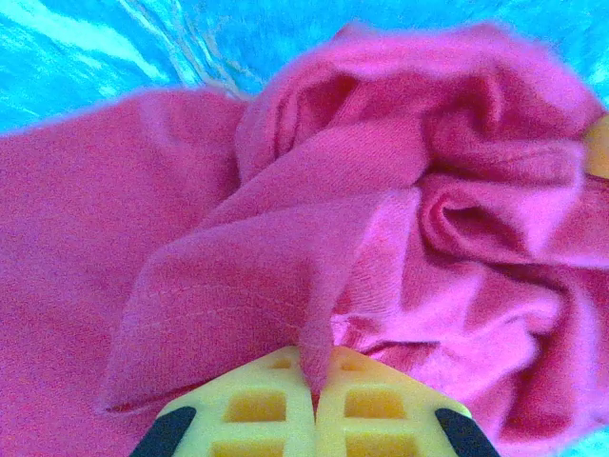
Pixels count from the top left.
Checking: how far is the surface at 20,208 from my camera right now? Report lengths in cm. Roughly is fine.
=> About 12 cm from the camera.
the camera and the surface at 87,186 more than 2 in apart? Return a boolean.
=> true
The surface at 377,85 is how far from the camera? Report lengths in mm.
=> 102 mm from the camera.
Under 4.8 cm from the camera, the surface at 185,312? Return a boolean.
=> false
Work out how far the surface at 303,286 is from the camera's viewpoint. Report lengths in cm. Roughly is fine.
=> Somewhere near 8 cm.
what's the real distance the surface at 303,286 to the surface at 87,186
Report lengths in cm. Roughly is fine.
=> About 9 cm, straight-line.
